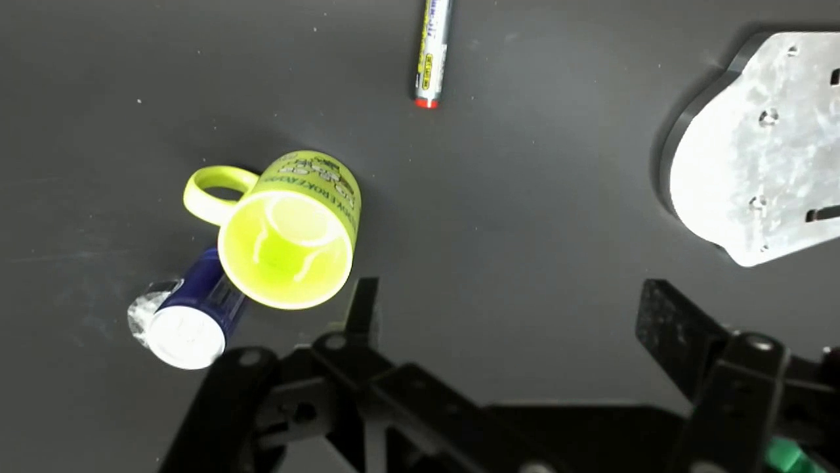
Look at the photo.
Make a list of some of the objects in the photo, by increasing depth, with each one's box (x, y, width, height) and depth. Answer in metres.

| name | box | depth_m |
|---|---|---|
| dark blue can | [146, 248, 100, 121] | 0.325 |
| yellow-green mug | [184, 150, 177, 159] | 0.367 |
| silver metal plate | [661, 32, 179, 235] | 0.382 |

